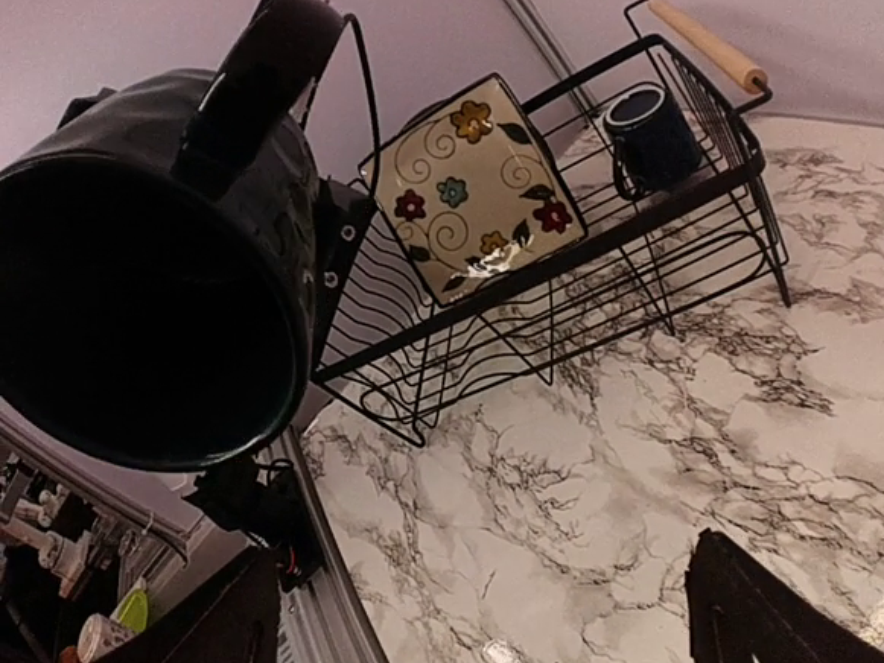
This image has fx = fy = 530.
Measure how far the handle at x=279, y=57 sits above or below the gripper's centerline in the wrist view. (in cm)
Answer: up by 9.3 centimetres
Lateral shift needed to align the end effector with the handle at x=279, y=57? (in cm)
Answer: left by 3.6 centimetres
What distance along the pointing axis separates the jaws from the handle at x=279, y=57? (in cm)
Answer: 3.2 centimetres
